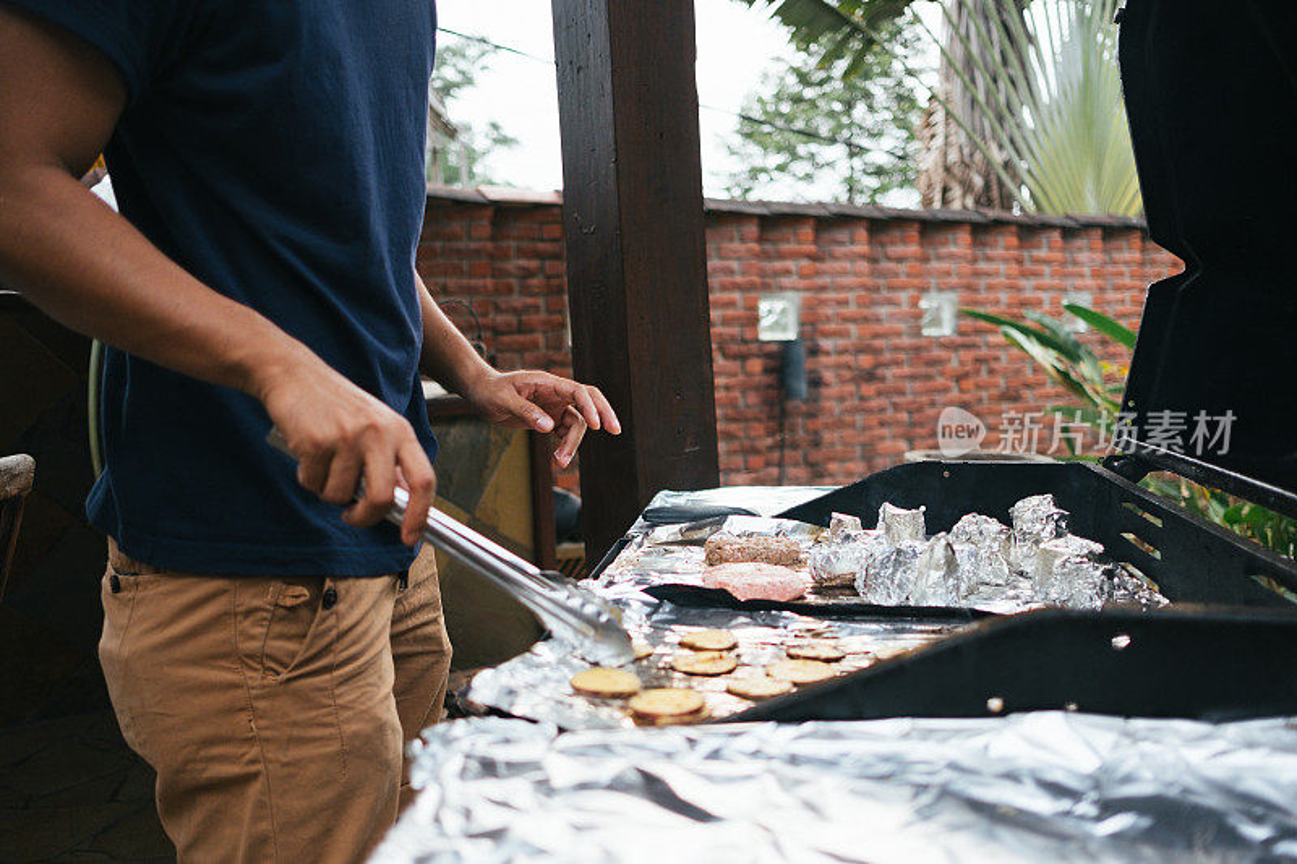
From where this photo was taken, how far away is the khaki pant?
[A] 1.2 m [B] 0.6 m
A
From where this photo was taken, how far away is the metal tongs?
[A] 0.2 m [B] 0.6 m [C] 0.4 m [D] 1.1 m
D
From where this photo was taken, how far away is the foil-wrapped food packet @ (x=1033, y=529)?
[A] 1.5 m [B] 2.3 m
A
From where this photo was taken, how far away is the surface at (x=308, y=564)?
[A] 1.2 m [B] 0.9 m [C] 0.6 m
A
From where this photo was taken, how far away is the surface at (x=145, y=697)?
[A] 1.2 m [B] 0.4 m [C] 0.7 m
A
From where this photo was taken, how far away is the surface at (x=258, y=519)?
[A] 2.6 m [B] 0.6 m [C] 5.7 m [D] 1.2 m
D
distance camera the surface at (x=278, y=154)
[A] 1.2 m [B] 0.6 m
A
